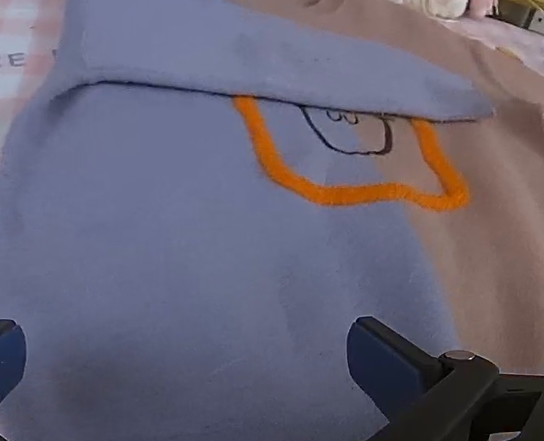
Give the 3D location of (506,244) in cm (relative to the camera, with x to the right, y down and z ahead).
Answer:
(13.9, 1.5, 30.1)

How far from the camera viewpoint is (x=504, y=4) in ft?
2.158

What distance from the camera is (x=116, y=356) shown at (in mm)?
192

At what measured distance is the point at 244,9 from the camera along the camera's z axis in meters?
0.425

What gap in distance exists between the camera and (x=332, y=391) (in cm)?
20.8

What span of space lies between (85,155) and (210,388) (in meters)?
0.136

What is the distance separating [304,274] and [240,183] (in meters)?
0.061

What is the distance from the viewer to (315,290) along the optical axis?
24.1cm

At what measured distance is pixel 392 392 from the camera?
0.117 metres

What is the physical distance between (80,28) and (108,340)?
0.223m

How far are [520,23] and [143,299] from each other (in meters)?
0.678

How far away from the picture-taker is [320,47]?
0.399 meters

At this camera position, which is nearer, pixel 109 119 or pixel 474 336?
pixel 474 336

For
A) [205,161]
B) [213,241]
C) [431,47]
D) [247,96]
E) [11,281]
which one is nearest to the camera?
[11,281]

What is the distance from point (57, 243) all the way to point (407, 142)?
231 millimetres

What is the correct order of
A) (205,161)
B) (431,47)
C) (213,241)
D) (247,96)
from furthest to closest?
(431,47) → (247,96) → (205,161) → (213,241)

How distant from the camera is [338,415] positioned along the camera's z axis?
200mm

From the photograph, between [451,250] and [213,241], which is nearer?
[213,241]

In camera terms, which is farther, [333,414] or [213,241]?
[213,241]

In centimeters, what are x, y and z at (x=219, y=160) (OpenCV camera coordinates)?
(-2.7, -3.1, 28.6)

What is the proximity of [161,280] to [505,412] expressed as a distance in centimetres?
16.0

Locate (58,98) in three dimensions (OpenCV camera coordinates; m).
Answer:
(-0.118, -0.068, 0.284)

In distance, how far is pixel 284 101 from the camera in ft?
1.129
